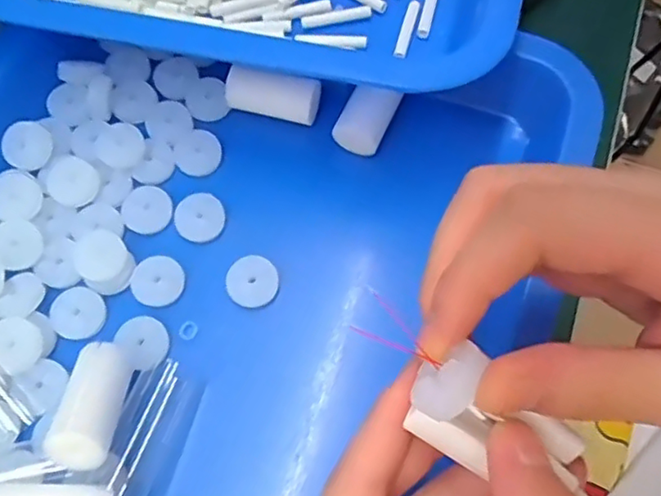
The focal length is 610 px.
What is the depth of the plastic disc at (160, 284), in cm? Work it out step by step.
Edge pixels: (129, 281), (185, 281)
Real size ~ 2.3 cm
Apparent size = 185 - 129 = 56 px
Distance from the camera = focal length * real size / apparent size = 610 * 2.3 / 56 = 25.1 cm
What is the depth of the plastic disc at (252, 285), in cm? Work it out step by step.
Edge pixels: (225, 281), (279, 281)
Real size ~ 2.2 cm
Apparent size = 279 - 225 = 54 px
Distance from the camera = focal length * real size / apparent size = 610 * 2.2 / 54 = 24.9 cm
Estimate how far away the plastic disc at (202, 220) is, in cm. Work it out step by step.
Edge pixels: (173, 217), (226, 217)
Real size ~ 2.3 cm
Apparent size = 226 - 173 = 53 px
Distance from the camera = focal length * real size / apparent size = 610 * 2.3 / 53 = 26.5 cm
